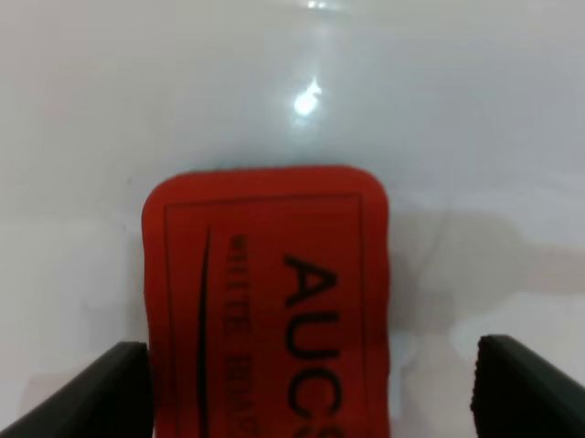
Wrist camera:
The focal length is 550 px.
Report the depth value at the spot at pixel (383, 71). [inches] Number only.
5.2
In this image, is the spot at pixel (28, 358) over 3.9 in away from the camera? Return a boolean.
True
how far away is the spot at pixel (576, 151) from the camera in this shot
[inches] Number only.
5.4
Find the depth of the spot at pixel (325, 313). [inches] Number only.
4.6
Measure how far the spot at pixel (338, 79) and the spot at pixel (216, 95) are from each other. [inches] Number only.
1.1
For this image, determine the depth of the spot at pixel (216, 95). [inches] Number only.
5.0
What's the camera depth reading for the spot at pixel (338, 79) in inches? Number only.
5.1
